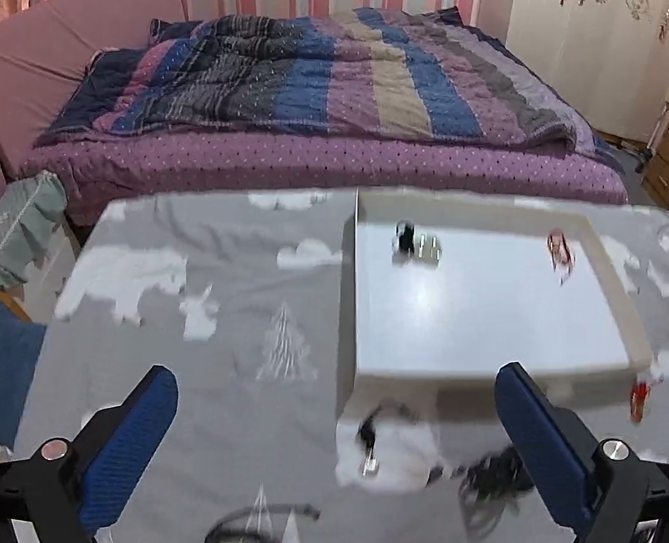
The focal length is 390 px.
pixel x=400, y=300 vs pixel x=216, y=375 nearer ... pixel x=216, y=375
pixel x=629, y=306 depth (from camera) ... 36.0 cm
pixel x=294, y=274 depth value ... 40.9 cm
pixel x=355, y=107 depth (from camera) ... 114.7 cm
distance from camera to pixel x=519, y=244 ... 45.7 cm
